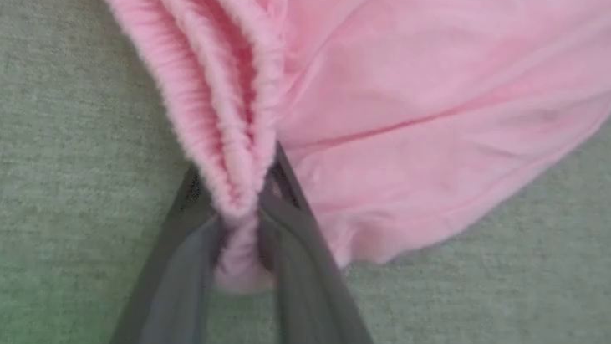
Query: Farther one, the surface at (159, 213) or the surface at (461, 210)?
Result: The surface at (461, 210).
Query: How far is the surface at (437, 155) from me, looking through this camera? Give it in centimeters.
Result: Around 13.1 cm.
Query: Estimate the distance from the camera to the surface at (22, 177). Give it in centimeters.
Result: Around 7.9 cm.
